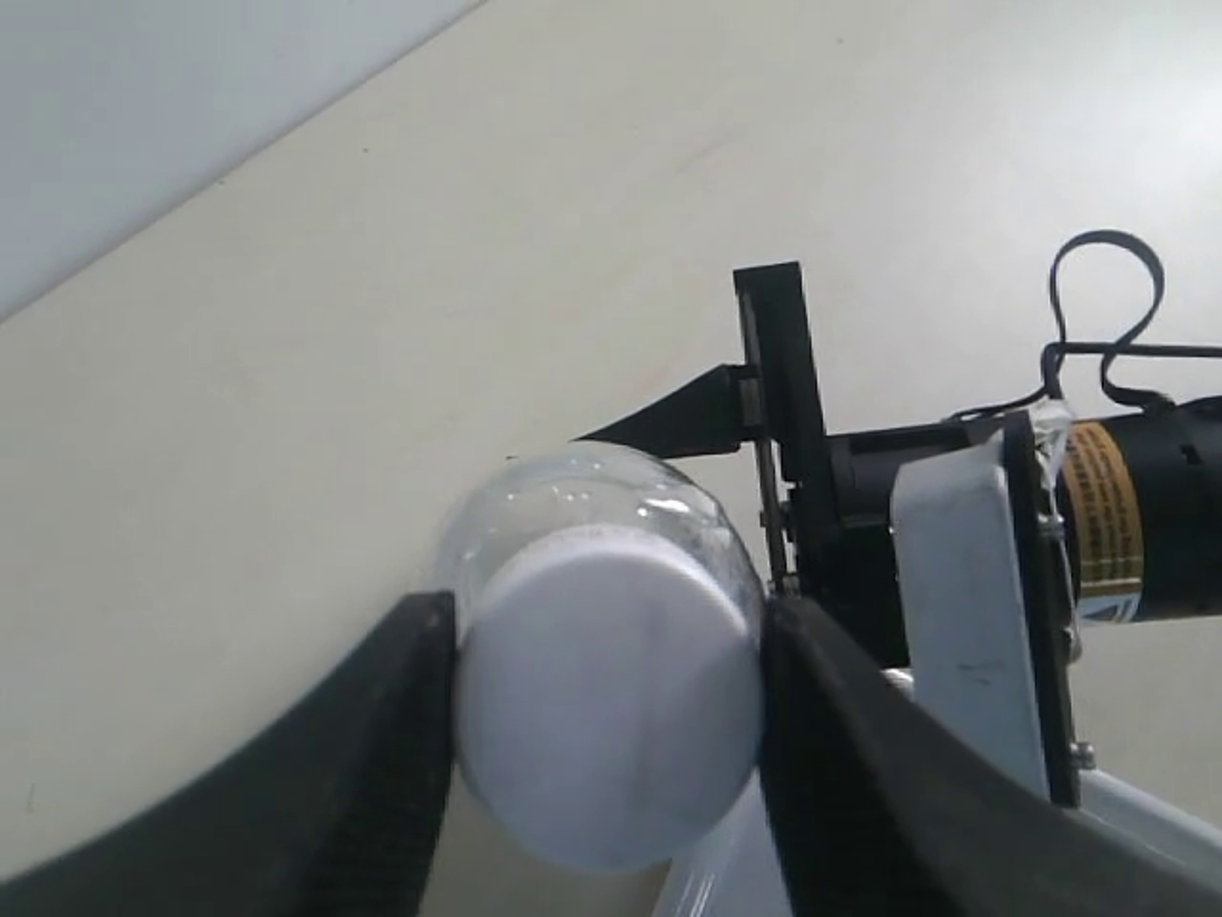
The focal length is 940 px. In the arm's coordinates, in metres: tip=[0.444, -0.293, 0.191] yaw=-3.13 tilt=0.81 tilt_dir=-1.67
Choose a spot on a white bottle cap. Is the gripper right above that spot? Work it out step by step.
White bottle cap: at (663, 744)
Where the gripper would land: (535, 788)
Gap right in the image ≈ -0.001 m
Gap up in the image ≈ -0.013 m (as if seen from straight overhead; perspective puts the point's pixel above the landing spot)
Image right, in the arm's axes = (cos(yaw), sin(yaw)) = (cos(-3.13), sin(-3.13)) = (-1.000, -0.012)
Image up, in the arm's axes = (-sin(yaw), cos(yaw)) = (0.012, -1.000)
Move = gap right · image right + gap up · image up = -0.001 · (-1.000, -0.012) + (-0.013) · (0.012, -1.000) = (0.001, 0.013) m
Goal = tip + move = (0.444, -0.293) + (0.001, 0.013) = (0.445, -0.280) m
Length of the move = √(0.001² + 0.013²) = 0.013 m
Lined up (within 0.02 m)? 0.013 < 0.02, so yes
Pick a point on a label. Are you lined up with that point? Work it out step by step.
Label: at (1110, 545)
Where the gripper would land: (535, 788)
Gap right in the image ≈ 0.134 m
Gap up in the image ≈ 0.048 m
Image right, in the arm's axes = (cos(yaw), sin(yaw)) = (cos(-3.13), sin(-3.13)) = (-1.000, -0.012)
Image up, in the arm's axes = (-sin(yaw), cos(yaw)) = (0.012, -1.000)
Move = gap right · image right + gap up · image up = 0.134 · (-1.000, -0.012) + 0.048 · (0.012, -1.000) = (-0.133, -0.050) m
Goal = tip + move = (0.444, -0.293) + (-0.133, -0.050) = (0.311, -0.343) m
Length of the move = √((-0.133)² + (-0.050)²) = 0.142 m
Lined up (within 0.02 m)? 0.142 ≥ 0.02, so no
